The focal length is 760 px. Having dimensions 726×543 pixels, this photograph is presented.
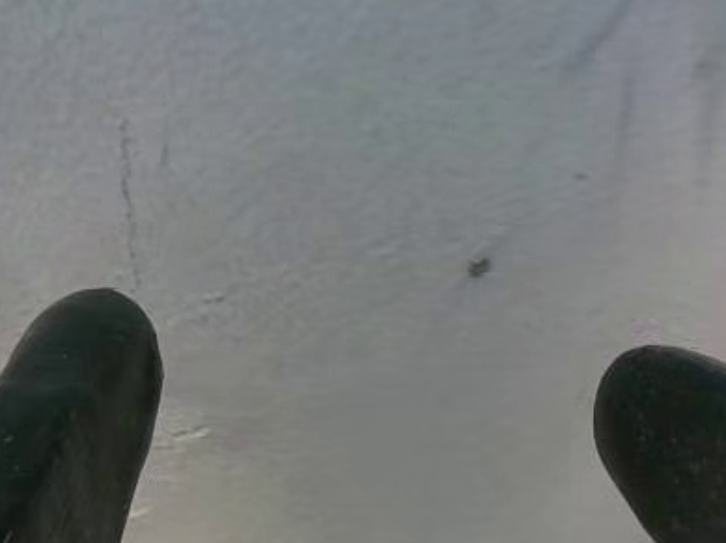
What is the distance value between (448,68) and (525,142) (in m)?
0.036

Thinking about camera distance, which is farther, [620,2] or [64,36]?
[620,2]

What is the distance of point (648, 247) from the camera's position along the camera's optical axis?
27.4 centimetres

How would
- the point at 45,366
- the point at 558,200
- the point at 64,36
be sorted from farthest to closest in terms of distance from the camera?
the point at 558,200, the point at 64,36, the point at 45,366

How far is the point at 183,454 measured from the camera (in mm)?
248

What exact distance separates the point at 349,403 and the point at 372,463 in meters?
0.029

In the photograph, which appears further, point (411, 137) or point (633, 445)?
point (411, 137)

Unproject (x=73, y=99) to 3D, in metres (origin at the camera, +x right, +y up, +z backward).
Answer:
(-0.074, 0.044, -0.196)

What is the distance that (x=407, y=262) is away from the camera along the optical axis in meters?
0.246

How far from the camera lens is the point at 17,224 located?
204 mm

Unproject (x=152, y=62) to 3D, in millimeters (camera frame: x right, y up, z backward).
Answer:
(-55, 54, -198)

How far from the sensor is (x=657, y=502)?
9.1 centimetres

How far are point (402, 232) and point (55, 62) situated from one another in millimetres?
110

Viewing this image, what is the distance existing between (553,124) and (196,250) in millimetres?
116

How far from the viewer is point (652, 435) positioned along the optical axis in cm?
9.3

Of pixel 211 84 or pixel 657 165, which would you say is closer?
pixel 211 84

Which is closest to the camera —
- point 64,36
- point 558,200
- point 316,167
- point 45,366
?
point 45,366

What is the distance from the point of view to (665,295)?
0.940 ft

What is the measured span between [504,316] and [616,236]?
0.047 m

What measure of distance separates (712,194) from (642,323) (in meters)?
0.052

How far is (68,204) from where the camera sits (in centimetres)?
20.6

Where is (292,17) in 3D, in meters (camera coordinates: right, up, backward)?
(-0.019, 0.067, -0.205)

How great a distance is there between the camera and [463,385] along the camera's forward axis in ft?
0.899
